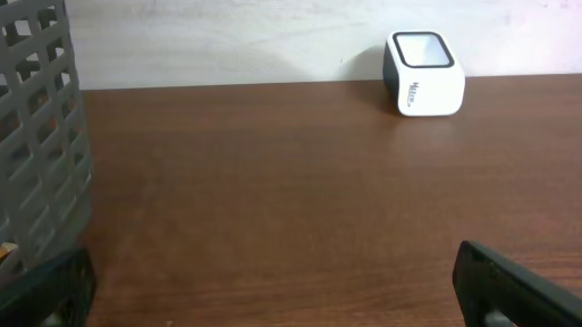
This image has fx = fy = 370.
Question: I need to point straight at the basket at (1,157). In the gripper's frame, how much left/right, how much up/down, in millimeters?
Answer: left 157; down 32

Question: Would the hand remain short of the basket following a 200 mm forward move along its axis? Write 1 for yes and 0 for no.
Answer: 0

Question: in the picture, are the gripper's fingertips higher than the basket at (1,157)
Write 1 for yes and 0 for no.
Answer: 0

